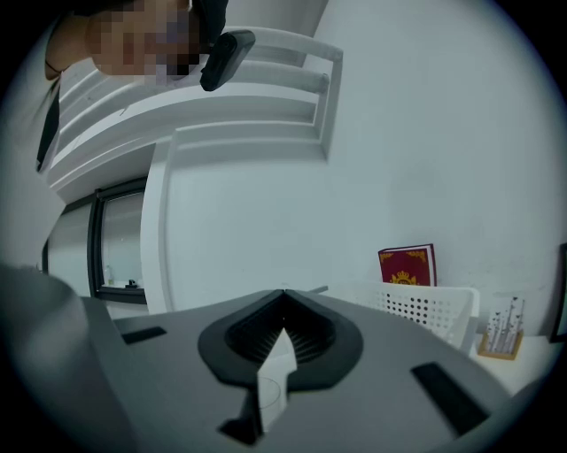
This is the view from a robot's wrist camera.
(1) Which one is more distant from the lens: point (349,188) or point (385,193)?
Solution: Point (349,188).
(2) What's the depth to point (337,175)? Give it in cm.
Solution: 63.5 cm.
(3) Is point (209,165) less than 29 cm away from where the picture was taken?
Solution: Nope.
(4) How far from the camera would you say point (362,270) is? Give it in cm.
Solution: 53.3 cm.
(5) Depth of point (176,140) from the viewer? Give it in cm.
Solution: 53.9 cm.
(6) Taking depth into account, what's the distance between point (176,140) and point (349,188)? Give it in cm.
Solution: 93.2 cm.
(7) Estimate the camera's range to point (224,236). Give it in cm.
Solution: 52.4 cm.
